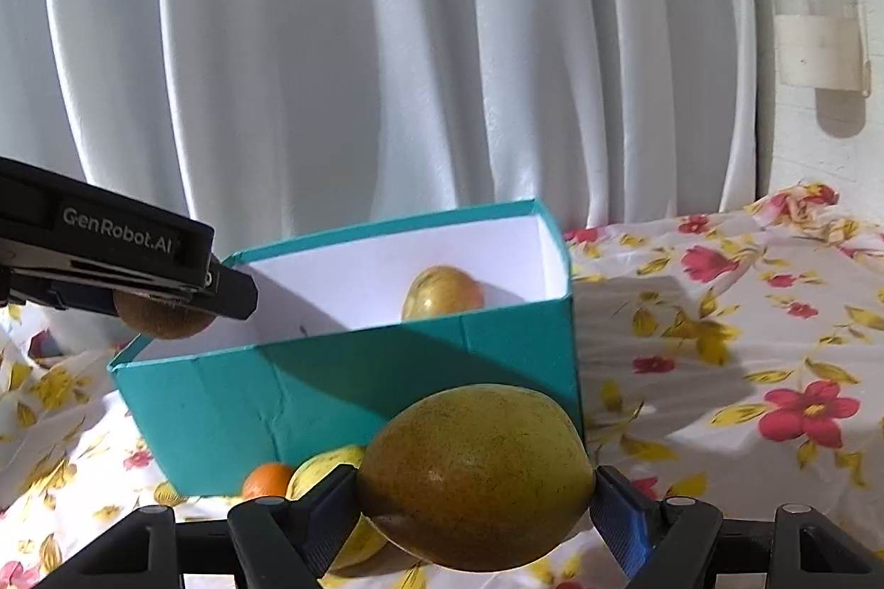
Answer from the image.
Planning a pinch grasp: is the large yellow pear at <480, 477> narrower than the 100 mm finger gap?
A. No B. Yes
B
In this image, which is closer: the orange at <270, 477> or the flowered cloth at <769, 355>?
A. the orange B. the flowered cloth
A
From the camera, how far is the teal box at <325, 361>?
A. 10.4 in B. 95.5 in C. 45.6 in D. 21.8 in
A
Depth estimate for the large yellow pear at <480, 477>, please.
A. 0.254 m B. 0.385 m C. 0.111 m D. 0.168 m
C
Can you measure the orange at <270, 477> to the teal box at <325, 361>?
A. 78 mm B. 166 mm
A
